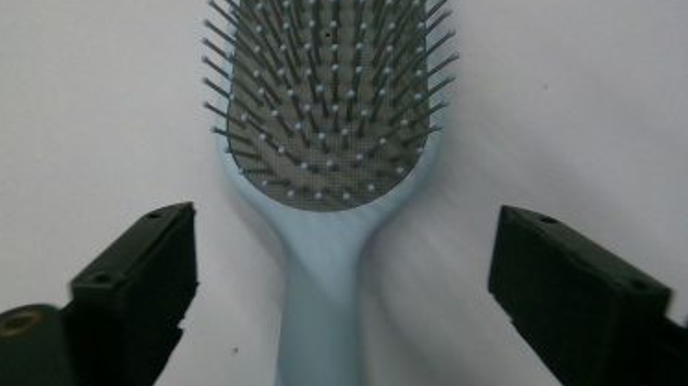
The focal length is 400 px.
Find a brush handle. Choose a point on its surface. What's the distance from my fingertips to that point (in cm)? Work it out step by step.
Where the fingertips would meet: pixel (335, 219), depth ≈ 11.2 cm
Brush handle: pixel (320, 357), depth ≈ 10.9 cm
Ahead = object depth - fingertip depth = 10.9 - 11.2 = -0.3 cm
Right of the fingertips ≈ -0.4 cm
Down from the fingertips ≈ 3.8 cm
Distance = √(ahead² + right² + down²) = √((-0.3)² + (-0.4)² + 3.8²) = 3.8 cm
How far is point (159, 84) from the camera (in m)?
0.15
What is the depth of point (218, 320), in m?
0.13
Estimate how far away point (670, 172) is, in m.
0.12
